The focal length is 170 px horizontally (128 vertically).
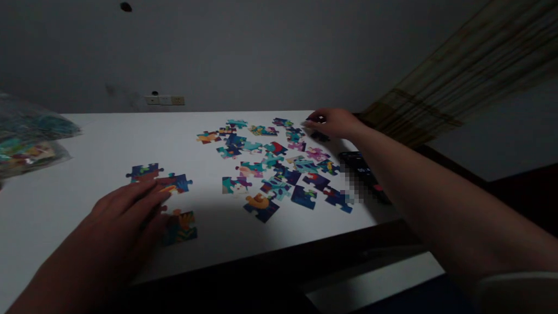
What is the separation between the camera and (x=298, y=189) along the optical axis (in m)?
0.35

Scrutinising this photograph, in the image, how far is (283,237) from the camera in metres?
0.27

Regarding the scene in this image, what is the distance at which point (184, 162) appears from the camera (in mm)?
312

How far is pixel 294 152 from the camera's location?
0.42 meters

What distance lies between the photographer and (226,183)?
307 millimetres

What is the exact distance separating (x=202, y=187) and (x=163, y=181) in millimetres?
71

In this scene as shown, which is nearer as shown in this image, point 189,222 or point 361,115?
point 189,222

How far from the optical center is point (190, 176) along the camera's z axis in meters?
0.29

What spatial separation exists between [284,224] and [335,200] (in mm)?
122

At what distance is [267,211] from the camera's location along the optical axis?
0.964ft

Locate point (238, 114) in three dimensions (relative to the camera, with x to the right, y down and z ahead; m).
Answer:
(-0.123, -0.172, 0.491)

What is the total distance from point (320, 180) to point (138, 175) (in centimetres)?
35.1

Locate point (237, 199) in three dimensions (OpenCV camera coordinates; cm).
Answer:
(-7.4, 9.6, 29.1)

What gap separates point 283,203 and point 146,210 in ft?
0.70

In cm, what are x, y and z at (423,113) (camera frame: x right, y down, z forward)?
(119.3, -50.5, 170.6)

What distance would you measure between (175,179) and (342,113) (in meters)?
0.40

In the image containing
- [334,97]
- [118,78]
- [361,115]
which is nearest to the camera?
[118,78]

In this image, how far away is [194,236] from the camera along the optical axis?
23.3 centimetres

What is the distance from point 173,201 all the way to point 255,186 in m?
0.14

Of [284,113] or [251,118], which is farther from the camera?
[284,113]

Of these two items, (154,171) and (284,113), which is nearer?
(154,171)

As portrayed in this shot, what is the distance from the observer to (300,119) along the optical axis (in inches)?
21.47

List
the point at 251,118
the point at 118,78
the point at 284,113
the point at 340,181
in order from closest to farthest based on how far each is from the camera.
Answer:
the point at 340,181
the point at 251,118
the point at 284,113
the point at 118,78
